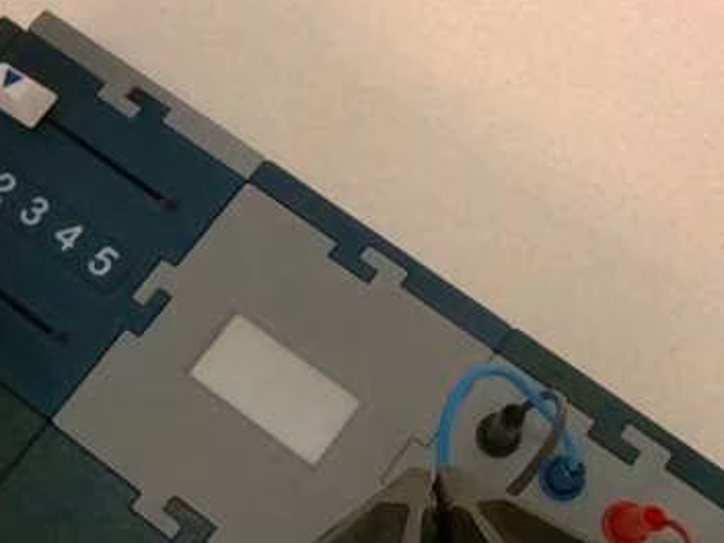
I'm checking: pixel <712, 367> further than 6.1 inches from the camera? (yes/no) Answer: Yes.
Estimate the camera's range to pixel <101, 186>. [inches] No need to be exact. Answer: Approx. 12 inches.
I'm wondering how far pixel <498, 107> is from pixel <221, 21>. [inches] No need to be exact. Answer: Approx. 5 inches.
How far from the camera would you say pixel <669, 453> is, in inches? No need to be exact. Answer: Approx. 10 inches.
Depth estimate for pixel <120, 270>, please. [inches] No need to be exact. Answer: Approx. 11 inches.
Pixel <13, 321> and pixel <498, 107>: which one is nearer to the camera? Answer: Pixel <13, 321>.
